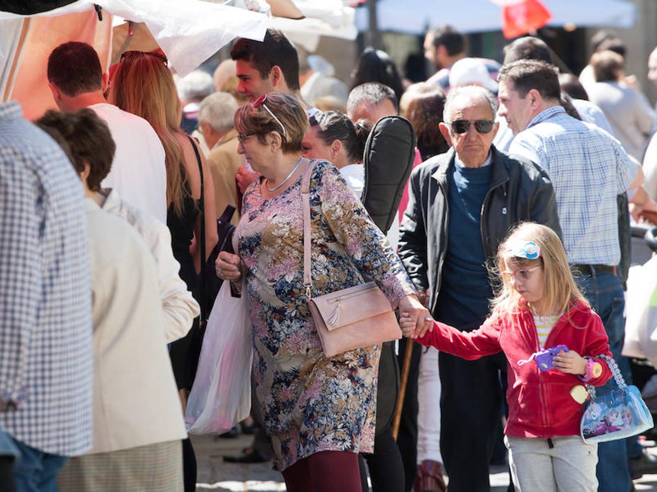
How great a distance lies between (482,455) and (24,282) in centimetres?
526

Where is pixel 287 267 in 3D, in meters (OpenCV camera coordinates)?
(-0.16, 0.08, 8.98)

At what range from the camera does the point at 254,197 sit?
371 inches

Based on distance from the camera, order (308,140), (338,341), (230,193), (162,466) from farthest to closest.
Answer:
(230,193) → (308,140) → (338,341) → (162,466)

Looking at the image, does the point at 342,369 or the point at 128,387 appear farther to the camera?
the point at 342,369

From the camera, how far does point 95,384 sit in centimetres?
654

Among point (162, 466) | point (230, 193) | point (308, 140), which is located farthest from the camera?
point (230, 193)

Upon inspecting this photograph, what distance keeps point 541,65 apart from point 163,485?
5850 mm

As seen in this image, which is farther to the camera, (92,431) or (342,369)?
(342,369)

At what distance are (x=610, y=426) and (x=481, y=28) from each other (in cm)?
2085

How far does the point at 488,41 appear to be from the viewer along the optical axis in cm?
3638

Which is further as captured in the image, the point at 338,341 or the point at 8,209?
the point at 338,341

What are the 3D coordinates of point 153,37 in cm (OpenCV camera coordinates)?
(-85, -102, 1132)

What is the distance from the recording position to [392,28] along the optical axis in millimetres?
30393

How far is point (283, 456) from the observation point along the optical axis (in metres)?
9.15

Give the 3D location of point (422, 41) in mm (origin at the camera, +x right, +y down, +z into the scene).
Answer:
(1522, -3304, 37379)

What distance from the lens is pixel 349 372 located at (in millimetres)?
8969

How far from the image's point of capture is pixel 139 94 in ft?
34.5

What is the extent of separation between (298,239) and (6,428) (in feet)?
10.7

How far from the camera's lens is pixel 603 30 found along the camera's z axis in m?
39.0

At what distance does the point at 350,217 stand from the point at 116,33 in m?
4.62

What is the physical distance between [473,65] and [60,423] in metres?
11.1

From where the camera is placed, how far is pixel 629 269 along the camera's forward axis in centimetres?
1325
